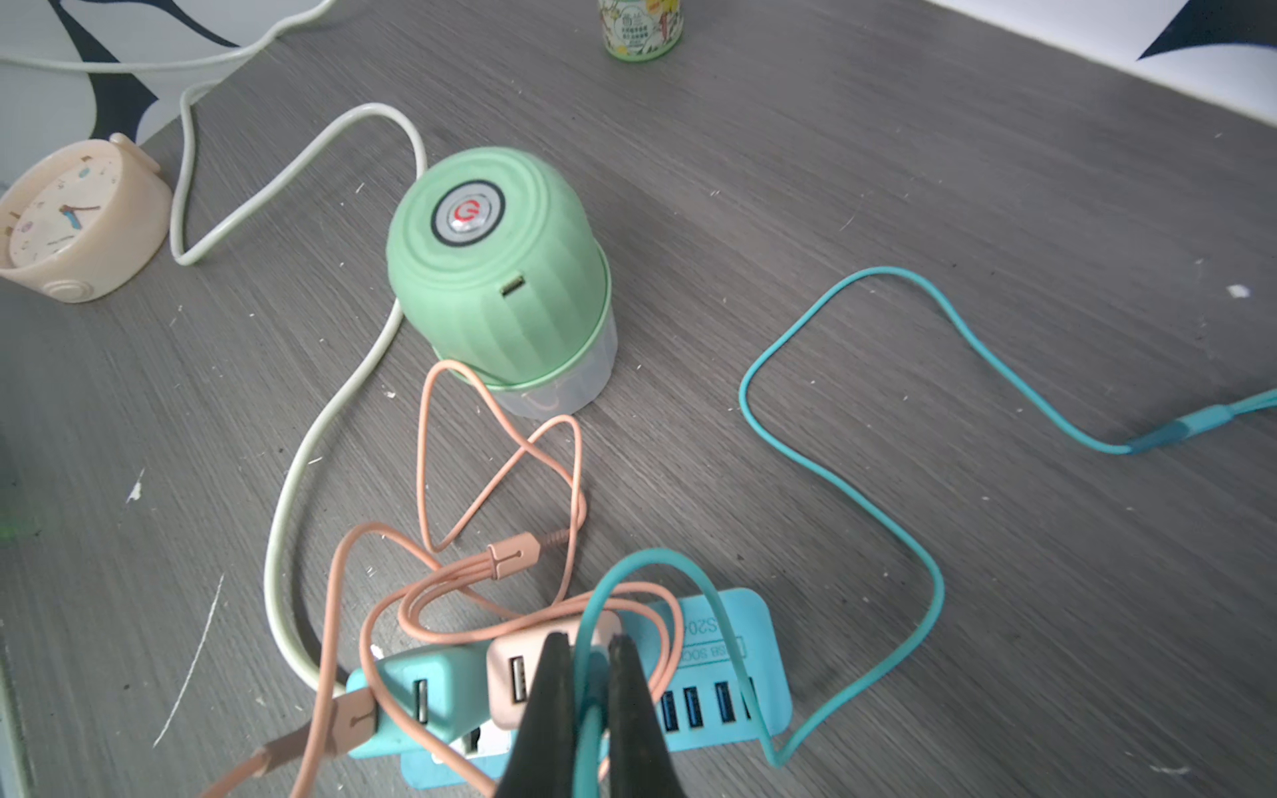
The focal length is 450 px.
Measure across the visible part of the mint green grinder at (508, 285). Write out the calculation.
Physical size ≈ 7.6 cm
Opposite edges: (417, 328), (597, 244)
Size in pixels = √((597 - 417)² + (328 - 244)²) = 199 px
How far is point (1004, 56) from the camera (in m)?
0.29
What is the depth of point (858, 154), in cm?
28.2
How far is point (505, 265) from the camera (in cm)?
15.4
